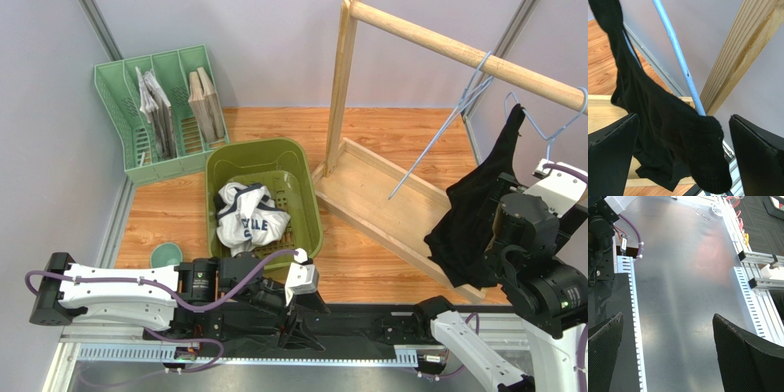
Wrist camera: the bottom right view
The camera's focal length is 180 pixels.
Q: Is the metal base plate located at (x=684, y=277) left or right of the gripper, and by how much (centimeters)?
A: Probably 4 cm to the right.
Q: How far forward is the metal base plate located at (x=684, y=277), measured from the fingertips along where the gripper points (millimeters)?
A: 270 mm more.
